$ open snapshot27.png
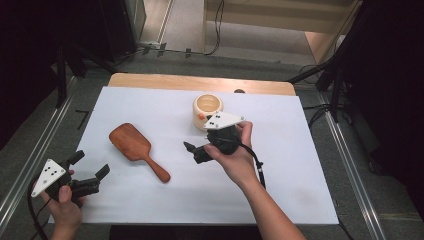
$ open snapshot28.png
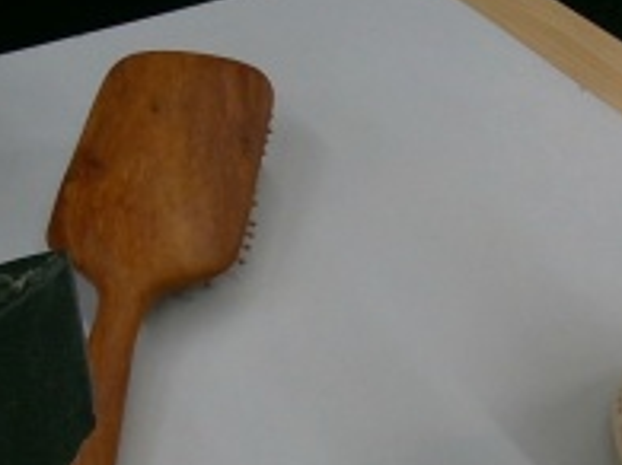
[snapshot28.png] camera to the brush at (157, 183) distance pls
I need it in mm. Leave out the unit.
303
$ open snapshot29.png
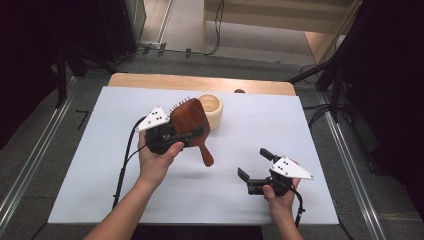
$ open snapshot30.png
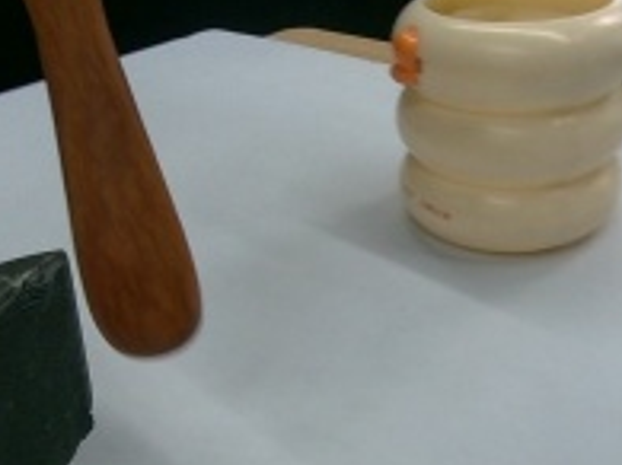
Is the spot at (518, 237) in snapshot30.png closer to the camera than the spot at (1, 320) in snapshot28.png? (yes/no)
No
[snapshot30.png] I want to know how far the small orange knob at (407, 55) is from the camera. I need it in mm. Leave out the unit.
281
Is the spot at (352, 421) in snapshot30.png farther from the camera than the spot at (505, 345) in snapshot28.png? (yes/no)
No
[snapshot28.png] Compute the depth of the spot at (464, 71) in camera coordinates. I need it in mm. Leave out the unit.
449
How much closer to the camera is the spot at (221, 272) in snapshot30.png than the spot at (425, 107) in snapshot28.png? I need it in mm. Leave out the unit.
103
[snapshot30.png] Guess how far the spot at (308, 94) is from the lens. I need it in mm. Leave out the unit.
512
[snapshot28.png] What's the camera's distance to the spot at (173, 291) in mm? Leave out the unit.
290
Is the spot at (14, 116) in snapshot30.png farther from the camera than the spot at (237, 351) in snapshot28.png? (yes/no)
Yes
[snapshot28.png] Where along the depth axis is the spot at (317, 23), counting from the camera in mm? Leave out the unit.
483
